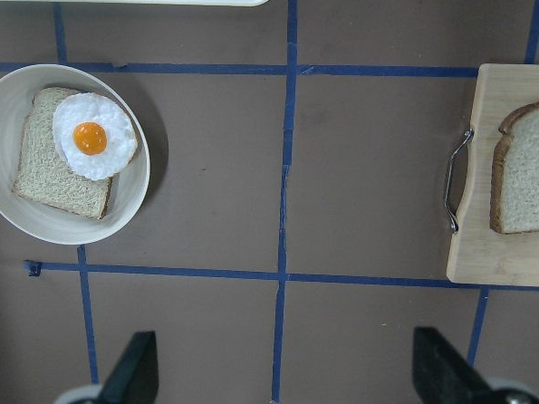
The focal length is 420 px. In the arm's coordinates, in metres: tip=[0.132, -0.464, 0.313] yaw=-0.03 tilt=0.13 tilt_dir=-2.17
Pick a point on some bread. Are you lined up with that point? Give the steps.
Bread: pixel (515, 157)
Going straight down, the gripper lands at: (281, 177)
Gap right in the image ≈ 0.231 m
Gap up in the image ≈ 0.025 m
Image right, in the arm's axes = (cos(yaw), sin(yaw)) = (cos(-0.03), sin(-0.03)) = (1.000, -0.030)
Image up, in the arm's axes = (-sin(yaw), cos(yaw)) = (0.030, 1.000)
Move = gap right * image right + gap up * image up = 0.231 * (1.000, -0.030) + 0.025 * (0.030, 1.000) = (0.232, 0.018) m
New position = tip + move = (0.132, -0.464) + (0.232, 0.018) = (0.364, -0.446) m
Distance to move = sqrt(0.232^2 + 0.018^2) = 0.233 m
Lined up (within 0.02 m)? 0.233 >= 0.02, so no
